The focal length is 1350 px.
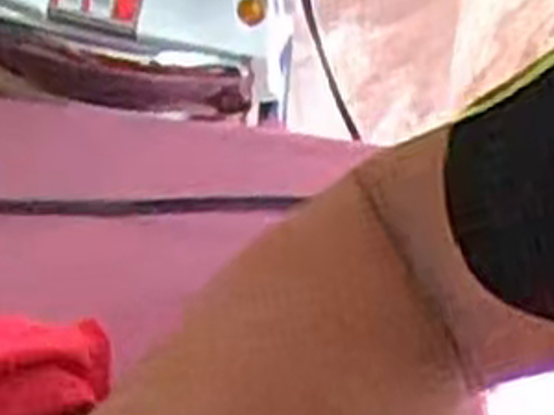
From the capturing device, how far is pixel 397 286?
370mm

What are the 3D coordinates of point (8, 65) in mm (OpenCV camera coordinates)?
(-142, -75, 719)

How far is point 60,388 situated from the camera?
0.371 m

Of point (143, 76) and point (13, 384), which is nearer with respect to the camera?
point (13, 384)

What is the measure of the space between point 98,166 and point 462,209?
34.1 cm

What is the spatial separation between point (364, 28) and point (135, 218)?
14.55 inches

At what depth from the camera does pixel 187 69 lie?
28.84 inches

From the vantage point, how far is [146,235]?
24.96 inches

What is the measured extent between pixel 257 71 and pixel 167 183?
0.112 meters

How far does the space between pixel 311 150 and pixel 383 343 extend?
321 mm

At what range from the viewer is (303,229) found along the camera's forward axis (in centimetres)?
37.4

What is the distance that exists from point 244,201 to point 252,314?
0.935 ft

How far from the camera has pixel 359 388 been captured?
0.362m

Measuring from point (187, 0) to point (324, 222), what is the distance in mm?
375

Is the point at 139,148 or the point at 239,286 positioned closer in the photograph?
the point at 239,286

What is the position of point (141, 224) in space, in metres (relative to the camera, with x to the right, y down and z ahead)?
(-0.063, 0.008, 0.634)

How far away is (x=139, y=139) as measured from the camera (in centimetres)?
68.7

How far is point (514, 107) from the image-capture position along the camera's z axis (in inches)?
13.70

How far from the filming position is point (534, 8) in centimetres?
107.3

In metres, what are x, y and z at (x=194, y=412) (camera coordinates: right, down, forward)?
(-0.020, 0.050, 0.329)
